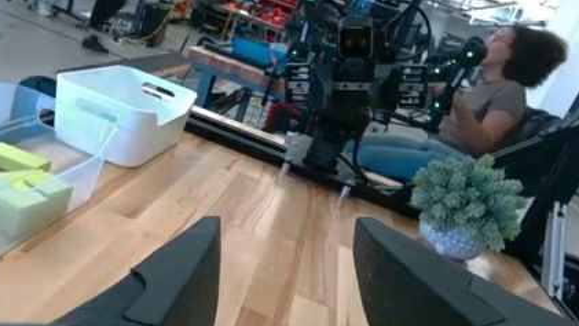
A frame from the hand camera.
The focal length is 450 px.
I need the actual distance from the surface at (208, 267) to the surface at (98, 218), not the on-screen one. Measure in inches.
Approximately 15.1 in.
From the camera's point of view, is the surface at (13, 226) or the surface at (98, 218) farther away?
The surface at (98, 218) is further away.
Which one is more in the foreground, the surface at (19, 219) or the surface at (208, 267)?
The surface at (208, 267) is closer to the camera.
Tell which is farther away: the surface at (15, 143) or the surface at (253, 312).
Looks like the surface at (15, 143).
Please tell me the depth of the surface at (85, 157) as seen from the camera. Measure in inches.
Its depth is about 20.9 in.
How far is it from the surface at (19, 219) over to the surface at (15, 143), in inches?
8.1 in or so.
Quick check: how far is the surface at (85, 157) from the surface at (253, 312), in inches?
Straight line: 11.7 in.
